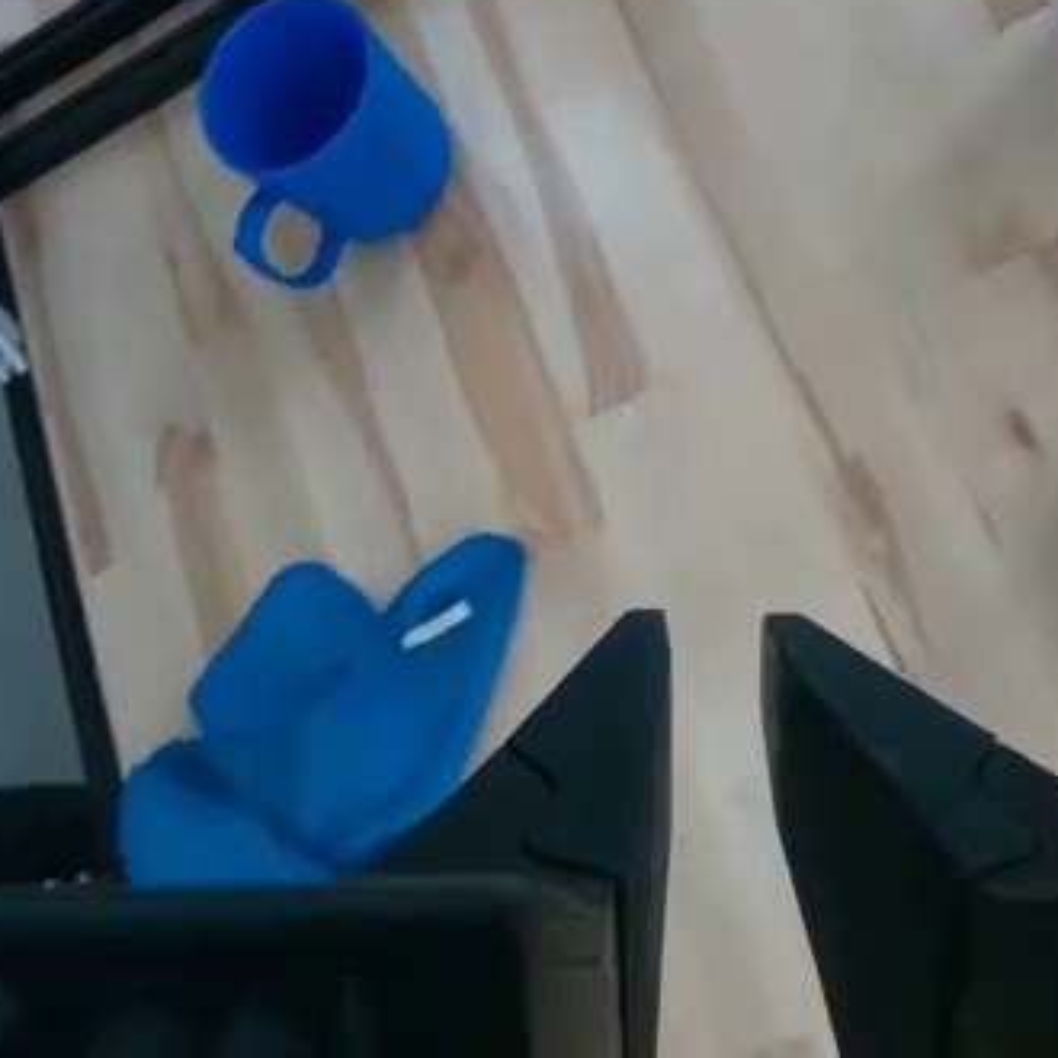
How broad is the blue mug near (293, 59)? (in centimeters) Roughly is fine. 9 centimeters
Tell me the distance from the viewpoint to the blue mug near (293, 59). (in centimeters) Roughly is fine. 47 centimeters
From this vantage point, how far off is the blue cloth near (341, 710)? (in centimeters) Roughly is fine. 46 centimeters
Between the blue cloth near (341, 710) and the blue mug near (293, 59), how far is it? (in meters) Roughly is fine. 0.29 meters
